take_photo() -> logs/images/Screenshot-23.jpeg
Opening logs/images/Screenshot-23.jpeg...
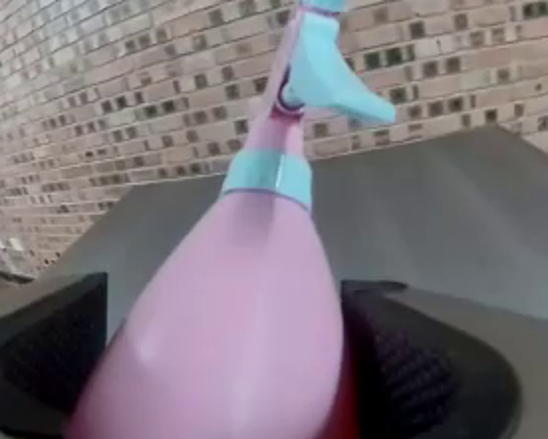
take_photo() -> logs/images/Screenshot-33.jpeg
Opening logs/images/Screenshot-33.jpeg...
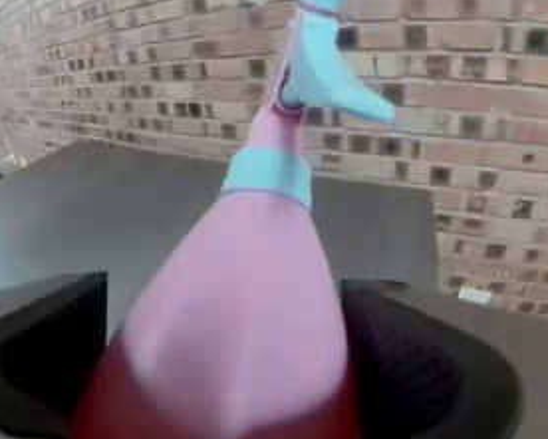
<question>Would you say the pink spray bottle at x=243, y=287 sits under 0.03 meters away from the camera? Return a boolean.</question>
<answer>False</answer>
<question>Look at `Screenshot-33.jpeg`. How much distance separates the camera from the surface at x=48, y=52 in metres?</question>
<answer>0.941</answer>
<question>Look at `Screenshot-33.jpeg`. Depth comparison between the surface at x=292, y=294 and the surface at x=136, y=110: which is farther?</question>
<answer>surface at x=136, y=110</answer>
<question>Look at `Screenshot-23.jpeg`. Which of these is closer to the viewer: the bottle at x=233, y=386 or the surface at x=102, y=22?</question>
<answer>bottle at x=233, y=386</answer>
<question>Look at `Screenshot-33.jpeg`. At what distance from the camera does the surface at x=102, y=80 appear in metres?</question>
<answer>0.898</answer>
